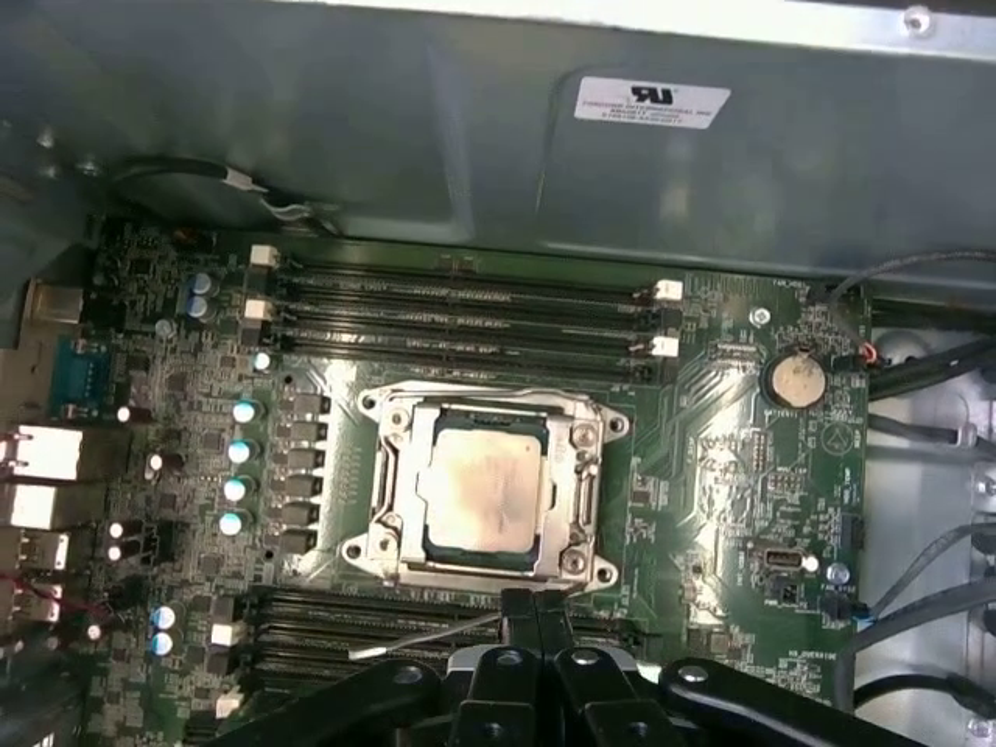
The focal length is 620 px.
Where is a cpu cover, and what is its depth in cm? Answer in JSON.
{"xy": [484, 408], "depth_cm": 22.9}
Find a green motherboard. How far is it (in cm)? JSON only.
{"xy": [716, 422], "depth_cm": 23.4}
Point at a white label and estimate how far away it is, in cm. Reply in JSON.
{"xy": [652, 105], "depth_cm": 12.9}
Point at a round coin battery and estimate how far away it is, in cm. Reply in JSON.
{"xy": [797, 378], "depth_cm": 22.9}
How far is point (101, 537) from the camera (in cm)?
23.0
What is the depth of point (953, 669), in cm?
24.0
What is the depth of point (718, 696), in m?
0.102
